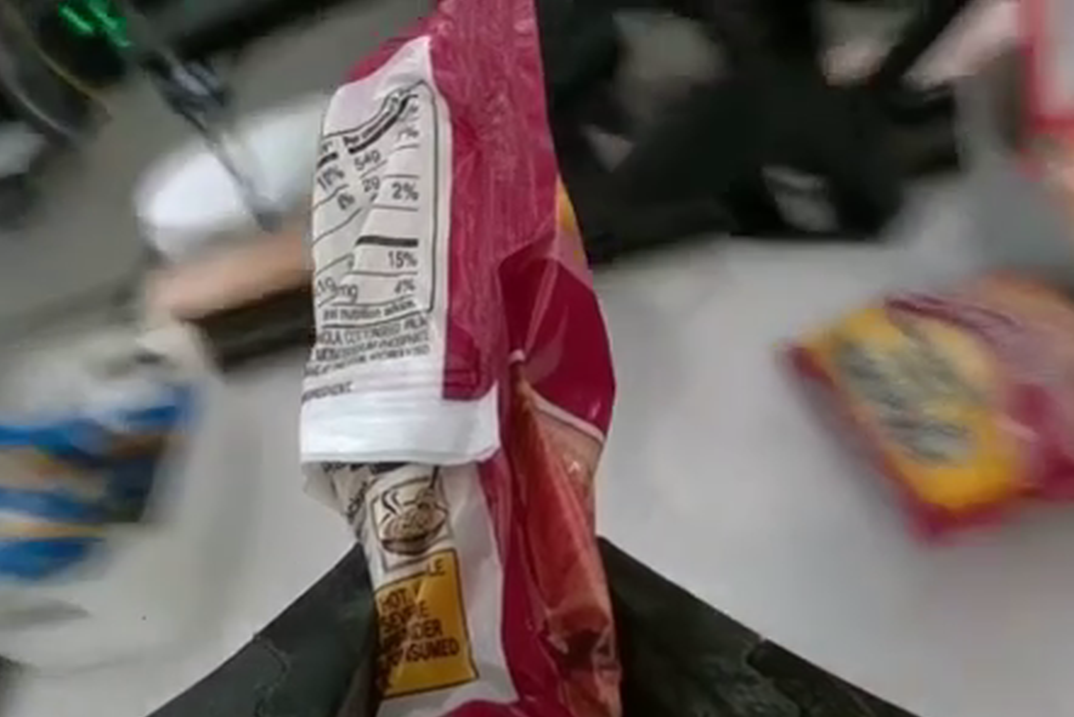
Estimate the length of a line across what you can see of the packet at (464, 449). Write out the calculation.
Real size ≈ 3.3 cm
Edges: (309, 473), (605, 428)
Apparent size = √((605 − 309)² + (473 − 428)²) = 299 px
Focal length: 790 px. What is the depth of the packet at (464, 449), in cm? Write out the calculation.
Depth = focal length × real size / apparent size = 790 × 3.3 / 299 = 8.7 cm
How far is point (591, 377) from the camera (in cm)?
8.9
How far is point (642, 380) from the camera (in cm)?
41.9
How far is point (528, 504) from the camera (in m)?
0.083
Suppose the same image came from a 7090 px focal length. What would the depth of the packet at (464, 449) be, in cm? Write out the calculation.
Depth = focal length × real size / apparent size = 7090 × 3.3 / 299 = 78.3 cm
